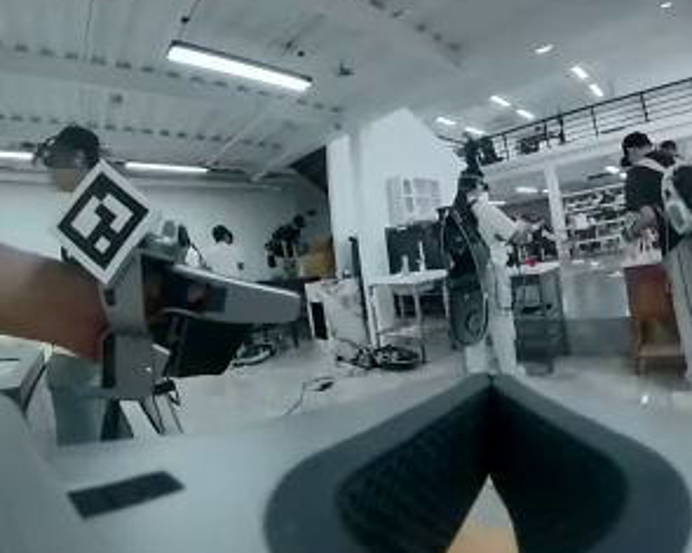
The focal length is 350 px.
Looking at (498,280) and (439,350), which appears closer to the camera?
(498,280)

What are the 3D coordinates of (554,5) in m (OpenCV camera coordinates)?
(1.459, -2.084, 1.854)

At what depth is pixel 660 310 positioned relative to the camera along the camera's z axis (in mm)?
1598

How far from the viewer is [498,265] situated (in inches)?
85.30

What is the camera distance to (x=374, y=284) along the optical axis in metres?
3.56

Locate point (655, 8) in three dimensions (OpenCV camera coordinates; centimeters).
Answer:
(201.9, -185.0, 131.8)

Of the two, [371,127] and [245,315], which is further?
[371,127]

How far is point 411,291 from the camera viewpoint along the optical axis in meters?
3.39

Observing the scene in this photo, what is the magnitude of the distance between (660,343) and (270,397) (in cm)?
296.4

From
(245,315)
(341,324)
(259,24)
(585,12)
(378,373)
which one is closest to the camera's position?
(245,315)

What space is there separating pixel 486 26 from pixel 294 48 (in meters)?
1.67

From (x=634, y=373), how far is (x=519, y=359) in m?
1.01

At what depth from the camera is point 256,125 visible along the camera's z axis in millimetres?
4424

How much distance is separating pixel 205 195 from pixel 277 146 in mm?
1456

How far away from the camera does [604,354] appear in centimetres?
222.6

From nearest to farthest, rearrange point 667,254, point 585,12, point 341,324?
1. point 667,254
2. point 585,12
3. point 341,324

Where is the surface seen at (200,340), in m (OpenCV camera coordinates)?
(-0.115, 0.052, 0.298)

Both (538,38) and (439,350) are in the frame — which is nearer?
(538,38)

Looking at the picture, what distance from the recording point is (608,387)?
1.78 meters

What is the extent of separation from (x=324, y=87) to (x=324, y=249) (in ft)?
6.97

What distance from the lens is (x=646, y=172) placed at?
4.271 ft

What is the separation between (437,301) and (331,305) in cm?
113.8

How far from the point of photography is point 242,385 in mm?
3478
